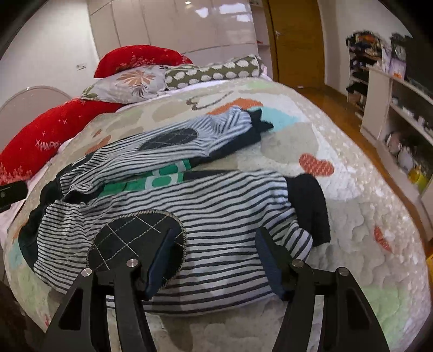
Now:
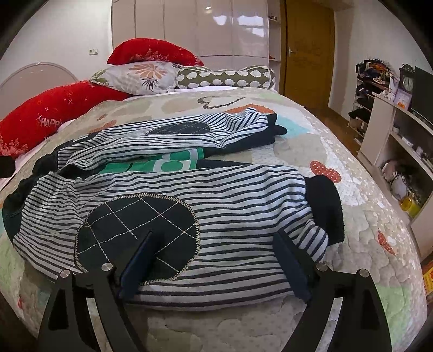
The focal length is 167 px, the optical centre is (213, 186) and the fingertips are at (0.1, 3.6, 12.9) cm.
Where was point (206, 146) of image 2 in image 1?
[191, 157]
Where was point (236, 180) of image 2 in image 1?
[219, 188]
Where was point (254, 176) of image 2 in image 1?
[235, 182]
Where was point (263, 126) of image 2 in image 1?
[246, 126]
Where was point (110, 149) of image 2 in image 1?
[105, 172]
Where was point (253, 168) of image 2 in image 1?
[234, 175]
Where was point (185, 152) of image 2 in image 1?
[172, 165]
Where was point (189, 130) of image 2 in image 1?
[177, 138]
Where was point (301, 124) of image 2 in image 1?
[290, 114]
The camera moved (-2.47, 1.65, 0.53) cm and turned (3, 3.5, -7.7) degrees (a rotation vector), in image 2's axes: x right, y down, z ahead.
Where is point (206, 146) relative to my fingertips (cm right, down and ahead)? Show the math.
Match in image 1: (191, 157)
Lens distortion: small
Without the rotation = (191, 157) rotated by (-3, -3.5, 7.7) degrees = (184, 162)
Disparity in x = 184 - 206 = -22 px
Pixels from centre = 184 - 213 = -29 px
Depth = (focal length * move right - pixels from centre * move ahead) / disparity = (167 * (-2.47) - (-29) * 0.53) / (-22) = (-412.49 - (-15.37)) / (-22) = -397.12 / (-22) = 18.1 cm
Right of the camera ≈ -0.9 cm
Down from the camera ≈ -4.4 cm
Offset = (right, down, depth) - fingertips = (-0.9, -4.4, 18.1) - (0.1, 3.6, 12.9) = (-1.0, -8.0, 5.2) cm
Is that point where the fingertips would close? no
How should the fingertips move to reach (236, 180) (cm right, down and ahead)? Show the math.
Match in image 1: (219, 188)
Lens distortion: small
Without the rotation = (219, 188) rotated by (-3, -3.5, 7.7) degrees = (208, 197)
Disparity in x = 208 - 236 = -28 px
Pixels from centre = 208 - 213 = -5 px
Depth = (focal length * move right - pixels from centre * move ahead) / disparity = (167 * (-2.47) - (-5) * 0.53) / (-28) = (-412.49 - (-2.65)) / (-28) = -409.84 / (-28) = 14.6 cm
Right of the camera = (x - centre x) * depth / focal length = (236 - 213) * 14.6 / 167 = 2.0 cm
Down from the camera = (y - centre y) * depth / focal length = (180 - 186) * 14.6 / 167 = -0.5 cm
Offset = (right, down, depth) - fingertips = (2.0, -0.5, 14.6) - (0.1, 3.6, 12.9) = (1.9, -4.1, 1.7) cm
Is that point where the fingertips would close? no
